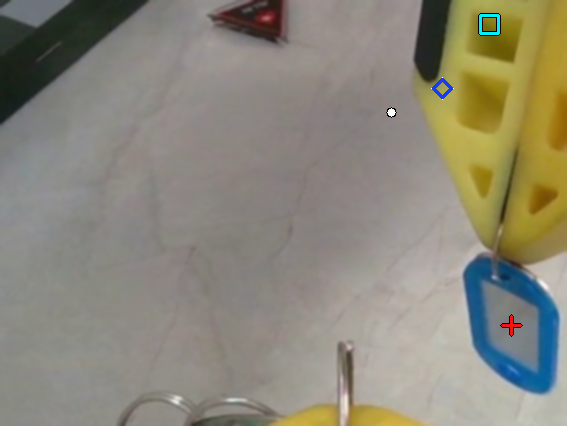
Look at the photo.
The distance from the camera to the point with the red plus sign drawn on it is 125 millimetres.
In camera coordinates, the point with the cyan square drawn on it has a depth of 111 millimetres.
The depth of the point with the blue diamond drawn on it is 117 millimetres.
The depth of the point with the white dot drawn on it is 402 millimetres.
